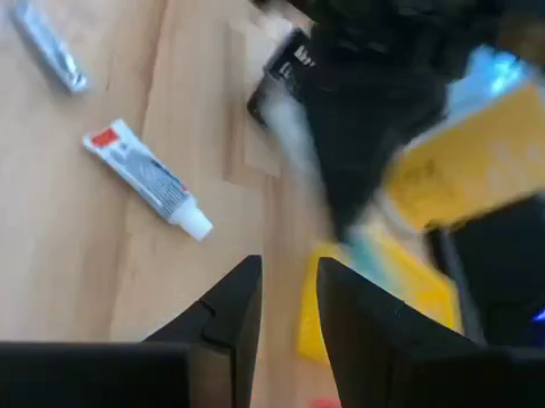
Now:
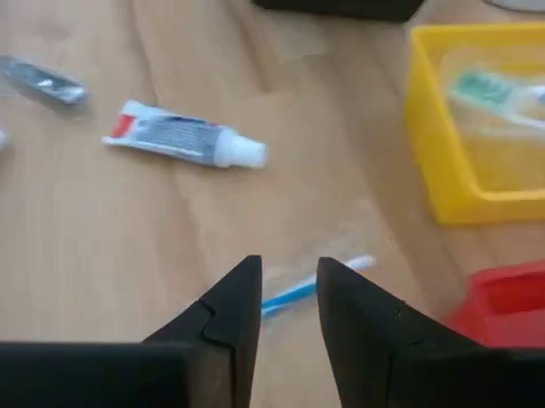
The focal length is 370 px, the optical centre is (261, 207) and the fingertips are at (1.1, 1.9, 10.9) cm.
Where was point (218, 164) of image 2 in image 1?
[169, 220]
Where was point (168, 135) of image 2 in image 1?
[142, 172]
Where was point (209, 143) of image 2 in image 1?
[173, 200]
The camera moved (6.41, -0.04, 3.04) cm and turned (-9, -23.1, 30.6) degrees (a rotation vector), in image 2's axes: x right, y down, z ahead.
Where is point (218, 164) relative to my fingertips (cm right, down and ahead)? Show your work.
Match in image 1: (169, 220)
Lens distortion: small
With the camera's turn undone = (169, 220) rotated by (9, 23.1, -30.6) degrees = (318, 169)
Disparity in x = 318 − 218 = 100 px
Pixels from centre = 318 − 261 = 57 px
Depth = (focal length × move right − pixels from centre × move ahead) / disparity = (370 × 6.41 − 57 × 3.04) / 100 = (2371.7 − 173.28) / 100 = 2198.42 / 100 = 22.0 cm
Right of the camera = (x − centre x) × depth / focal length = (218 − 261) × 22.0 / 370 = -2.6 cm
Down from the camera = (y − centre y) × depth / focal length = (164 − 207) × 22.0 / 370 = -2.6 cm
From the fingertips = (right, down, depth) − fingertips = (-2.6, -2.6, 22.0) − (1.1, 1.9, 10.9) = (-3.7, -4.5, 11.1) cm
Between the fingers? no
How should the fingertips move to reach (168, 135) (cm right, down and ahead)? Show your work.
Match in image 1: (142, 172)
Lens distortion: small
With the camera's turn undone = (142, 172) rotated by (9, 23.1, -30.6) degrees = (272, 143)
Disparity in x = 272 − 168 = 104 px
Pixels from centre = 272 − 261 = 11 px
Depth = (focal length × move right − pixels from centre × move ahead) / disparity = (370 × 6.41 − 11 × 3.04) / 104 = (2371.7 − 33.44) / 104 = 2338.26 / 104 = 22.5 cm
Right of the camera = (x − centre x) × depth / focal length = (168 − 261) × 22.5 / 370 = -5.7 cm
Down from the camera = (y − centre y) × depth / focal length = (135 − 207) × 22.5 / 370 = -4.4 cm
From the fingertips = (right, down, depth) − fingertips = (-5.7, -4.4, 22.5) − (1.1, 1.9, 10.9) = (-6.8, -6.3, 11.6) cm
Between the fingers? no
